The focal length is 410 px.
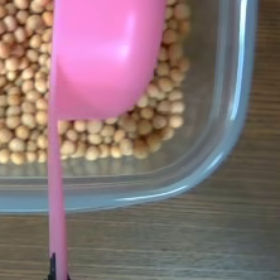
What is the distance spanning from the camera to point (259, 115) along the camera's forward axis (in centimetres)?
24.5

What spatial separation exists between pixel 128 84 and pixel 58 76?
0.064 ft

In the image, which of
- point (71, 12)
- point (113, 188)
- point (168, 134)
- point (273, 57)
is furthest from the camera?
point (273, 57)

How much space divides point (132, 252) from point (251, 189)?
7.8 cm

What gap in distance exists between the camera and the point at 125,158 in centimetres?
17.7

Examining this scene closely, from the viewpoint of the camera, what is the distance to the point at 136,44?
0.357ft

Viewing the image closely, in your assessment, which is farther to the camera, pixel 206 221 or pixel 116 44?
pixel 206 221

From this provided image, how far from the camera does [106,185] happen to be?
0.153 metres

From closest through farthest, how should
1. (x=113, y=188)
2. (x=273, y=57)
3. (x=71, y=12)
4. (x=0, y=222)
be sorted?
(x=71, y=12) < (x=113, y=188) < (x=0, y=222) < (x=273, y=57)

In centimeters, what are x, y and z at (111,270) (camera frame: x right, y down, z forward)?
(-1.6, 7.5, 23.2)

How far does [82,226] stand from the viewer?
0.735ft

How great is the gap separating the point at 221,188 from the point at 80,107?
0.148 meters

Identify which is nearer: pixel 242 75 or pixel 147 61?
pixel 147 61

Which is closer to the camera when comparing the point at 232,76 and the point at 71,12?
the point at 71,12

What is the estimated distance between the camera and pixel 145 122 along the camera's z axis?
183 mm

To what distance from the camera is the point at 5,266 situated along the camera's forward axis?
0.704ft

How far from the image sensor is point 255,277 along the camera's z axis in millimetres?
259

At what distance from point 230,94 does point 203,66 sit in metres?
0.020

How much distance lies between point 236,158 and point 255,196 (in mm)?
26

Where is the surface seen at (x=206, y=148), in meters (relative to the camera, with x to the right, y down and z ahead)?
(0.024, 0.003, 0.163)

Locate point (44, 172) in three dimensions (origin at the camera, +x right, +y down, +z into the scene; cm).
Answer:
(-3.8, 1.3, 16.1)

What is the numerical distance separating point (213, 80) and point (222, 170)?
0.087 m

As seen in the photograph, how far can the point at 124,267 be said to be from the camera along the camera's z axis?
234 millimetres
